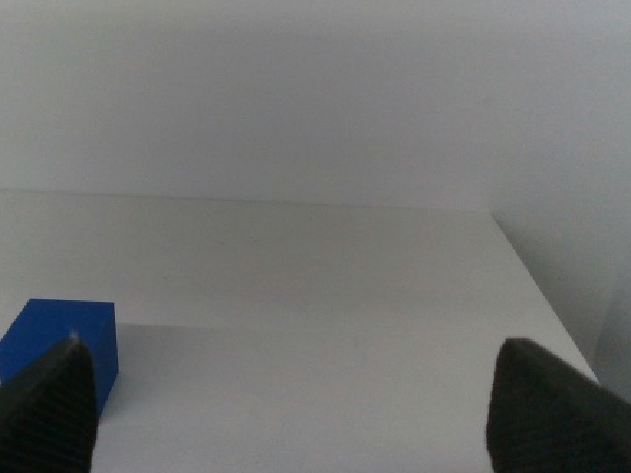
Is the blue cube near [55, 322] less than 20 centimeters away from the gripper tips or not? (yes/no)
No.

